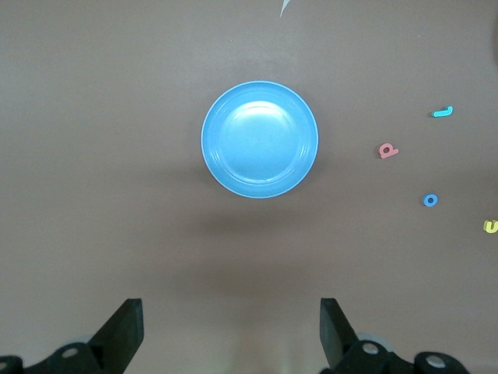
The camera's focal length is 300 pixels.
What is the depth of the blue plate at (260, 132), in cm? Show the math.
True span ≈ 19.7 cm
Edge pixels: (259, 81), (259, 198)
Apparent span = 198 - 81 = 117 px
Distance = focal length * true span / apparent span = 300 * 19.7 / 117 = 50.5 cm
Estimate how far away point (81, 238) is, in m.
0.57
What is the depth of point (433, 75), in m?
0.51
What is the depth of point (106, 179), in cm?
54.4
